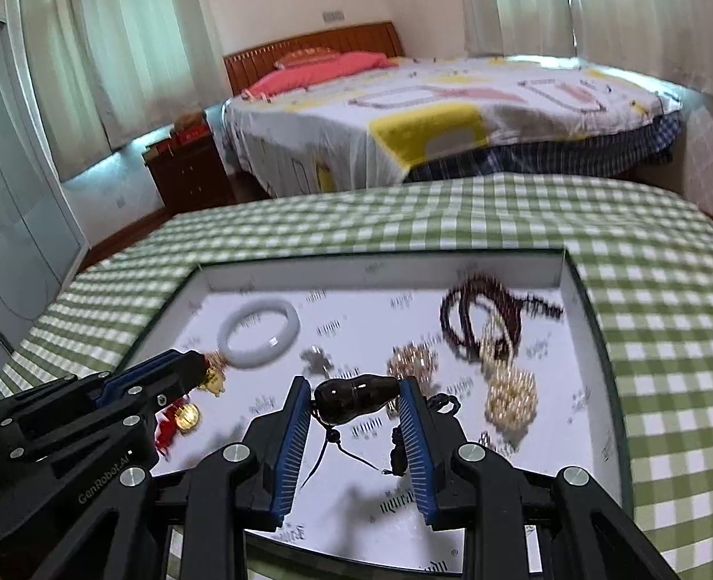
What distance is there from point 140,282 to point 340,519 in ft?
1.327

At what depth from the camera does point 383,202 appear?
0.446 m

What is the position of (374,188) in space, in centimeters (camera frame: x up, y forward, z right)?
(15.9, 53.3, 2.8)

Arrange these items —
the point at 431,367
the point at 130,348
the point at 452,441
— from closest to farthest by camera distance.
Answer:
the point at 452,441 < the point at 431,367 < the point at 130,348

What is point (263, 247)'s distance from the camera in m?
0.394

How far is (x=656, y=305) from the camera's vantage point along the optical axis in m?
0.202

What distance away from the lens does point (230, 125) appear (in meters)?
1.792

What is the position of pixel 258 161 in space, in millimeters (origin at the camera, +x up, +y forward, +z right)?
(562, 1418, -428)

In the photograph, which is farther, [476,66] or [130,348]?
[476,66]

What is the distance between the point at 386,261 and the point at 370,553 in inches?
8.01

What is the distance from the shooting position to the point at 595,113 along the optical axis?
685mm

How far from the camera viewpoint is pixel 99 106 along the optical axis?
5.191 ft

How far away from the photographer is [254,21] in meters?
1.887

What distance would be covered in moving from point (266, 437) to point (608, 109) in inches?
44.76

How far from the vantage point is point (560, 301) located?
0.749ft

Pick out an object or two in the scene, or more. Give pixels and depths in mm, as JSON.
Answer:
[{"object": "dark gourd bead", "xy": [356, 393], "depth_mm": 119}, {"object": "gold coin", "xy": [186, 417], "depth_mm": 211}]

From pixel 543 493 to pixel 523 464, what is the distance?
10.6 centimetres

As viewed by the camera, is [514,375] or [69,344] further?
[69,344]
